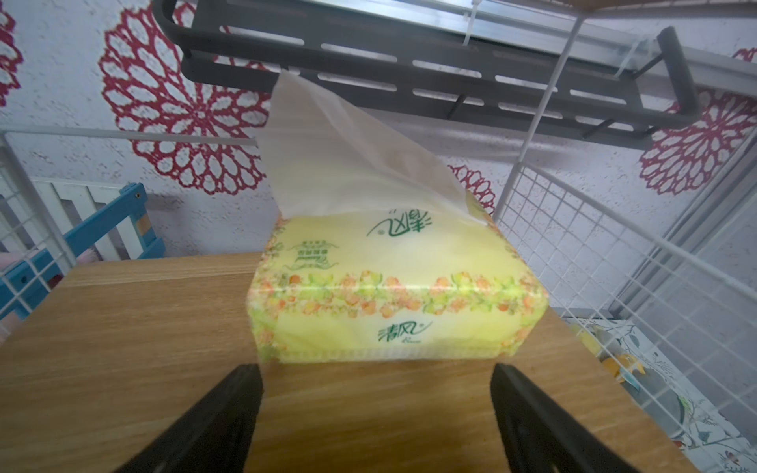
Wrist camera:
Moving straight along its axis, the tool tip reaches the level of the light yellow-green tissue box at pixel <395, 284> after 0.9 inches.
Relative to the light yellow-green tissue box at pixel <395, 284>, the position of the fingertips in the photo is lower.
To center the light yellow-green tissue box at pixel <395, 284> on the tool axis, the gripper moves 0.3 inches right and 0.9 inches up.
